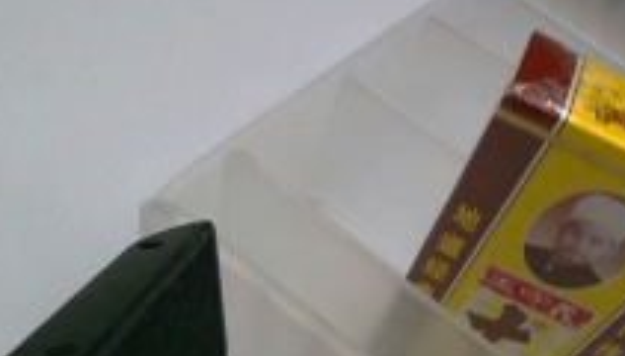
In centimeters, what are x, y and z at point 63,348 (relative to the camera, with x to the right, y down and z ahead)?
(-2.4, 1.7, 6.7)

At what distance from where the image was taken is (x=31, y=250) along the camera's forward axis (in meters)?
0.221

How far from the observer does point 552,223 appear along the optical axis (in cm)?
12.9

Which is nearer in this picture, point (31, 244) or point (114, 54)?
point (31, 244)

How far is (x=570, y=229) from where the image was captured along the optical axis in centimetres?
12.8

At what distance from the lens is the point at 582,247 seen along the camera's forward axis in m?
0.130

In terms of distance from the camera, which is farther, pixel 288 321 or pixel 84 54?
pixel 84 54

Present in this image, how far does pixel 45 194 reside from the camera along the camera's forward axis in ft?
0.772

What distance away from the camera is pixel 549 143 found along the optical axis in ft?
0.385

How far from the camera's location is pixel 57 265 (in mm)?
220

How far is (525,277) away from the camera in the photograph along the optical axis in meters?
0.143

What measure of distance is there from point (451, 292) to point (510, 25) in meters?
0.157

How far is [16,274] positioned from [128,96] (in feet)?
0.283

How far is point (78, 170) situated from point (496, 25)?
0.579ft

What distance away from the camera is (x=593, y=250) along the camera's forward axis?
0.129m

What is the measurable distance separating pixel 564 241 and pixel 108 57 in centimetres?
21.3

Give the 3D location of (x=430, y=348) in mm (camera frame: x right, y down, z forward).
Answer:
(30, 43, 157)

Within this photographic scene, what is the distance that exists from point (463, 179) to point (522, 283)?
0.105 feet

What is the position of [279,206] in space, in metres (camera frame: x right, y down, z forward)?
(-0.008, 0.007, 0.170)

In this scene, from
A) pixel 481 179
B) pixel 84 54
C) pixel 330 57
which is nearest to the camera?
pixel 481 179

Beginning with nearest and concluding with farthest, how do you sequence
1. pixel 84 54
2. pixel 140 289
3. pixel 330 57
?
pixel 140 289, pixel 84 54, pixel 330 57

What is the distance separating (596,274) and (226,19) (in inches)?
9.01
